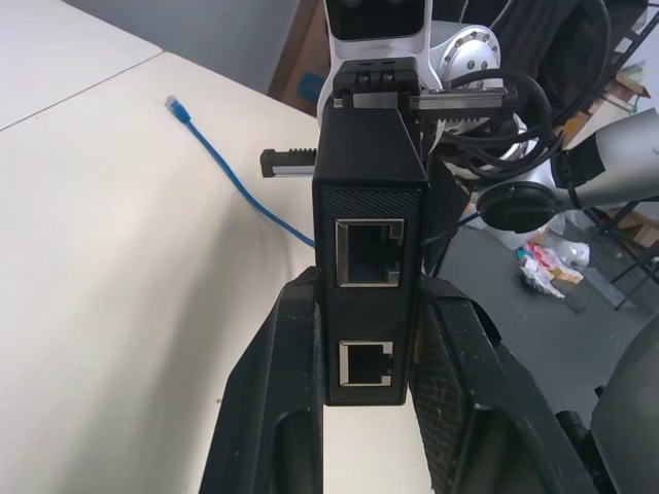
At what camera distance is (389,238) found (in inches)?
3.10

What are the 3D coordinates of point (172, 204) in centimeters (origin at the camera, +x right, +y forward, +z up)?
(-13.0, 33.5, 3.7)

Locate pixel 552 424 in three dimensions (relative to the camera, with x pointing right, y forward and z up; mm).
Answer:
(32, 58, -25)

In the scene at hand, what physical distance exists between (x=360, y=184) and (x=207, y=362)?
198 millimetres

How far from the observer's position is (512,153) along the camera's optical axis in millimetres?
319

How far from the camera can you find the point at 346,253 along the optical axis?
0.081m

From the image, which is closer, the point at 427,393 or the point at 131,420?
the point at 427,393

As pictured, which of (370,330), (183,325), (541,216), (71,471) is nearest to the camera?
(370,330)

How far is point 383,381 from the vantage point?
91 mm

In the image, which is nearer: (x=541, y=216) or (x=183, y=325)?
(x=183, y=325)

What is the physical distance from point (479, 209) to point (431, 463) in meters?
0.314

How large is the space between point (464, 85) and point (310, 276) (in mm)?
226

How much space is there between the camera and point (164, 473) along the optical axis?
0.611 feet

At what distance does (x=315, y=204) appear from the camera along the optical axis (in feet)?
0.257

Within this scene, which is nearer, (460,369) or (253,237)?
(460,369)

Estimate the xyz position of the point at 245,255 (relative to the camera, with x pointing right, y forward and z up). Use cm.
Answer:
(-6.7, 32.6, -0.5)

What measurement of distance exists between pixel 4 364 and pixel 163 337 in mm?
74

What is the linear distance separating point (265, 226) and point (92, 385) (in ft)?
0.654

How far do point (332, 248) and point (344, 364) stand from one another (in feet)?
0.089

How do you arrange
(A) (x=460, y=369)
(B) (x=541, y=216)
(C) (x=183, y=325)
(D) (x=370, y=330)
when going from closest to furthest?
(A) (x=460, y=369) → (D) (x=370, y=330) → (C) (x=183, y=325) → (B) (x=541, y=216)

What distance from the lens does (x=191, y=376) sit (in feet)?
0.748

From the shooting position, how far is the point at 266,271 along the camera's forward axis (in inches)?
12.77

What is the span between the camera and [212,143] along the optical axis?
17.53 inches
